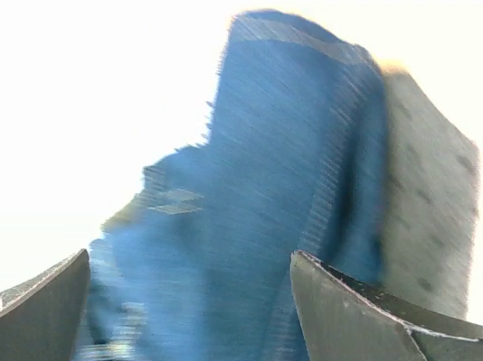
<question>How far in front of the tool tip does the blue denim at <295, 219> sit along the gripper's pointing direction, ignoring sideways offset? Round it.</question>
<answer>2 centimetres</answer>
<question>Figure out whether the blue denim at <295, 219> lies left or right of the hand.</question>
<answer>right</answer>
